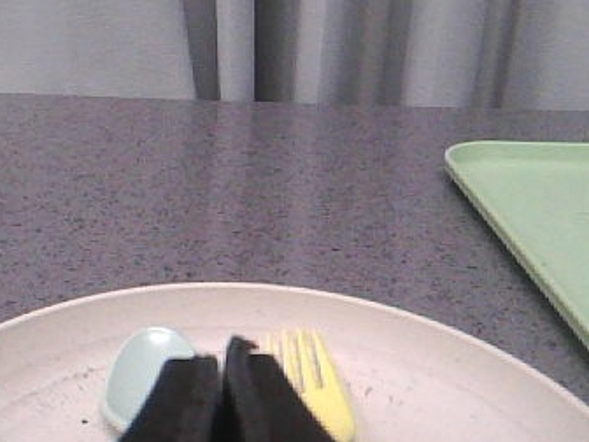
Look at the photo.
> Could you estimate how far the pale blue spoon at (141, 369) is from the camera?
271 mm
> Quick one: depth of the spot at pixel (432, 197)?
472 mm
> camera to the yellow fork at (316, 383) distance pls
271 mm
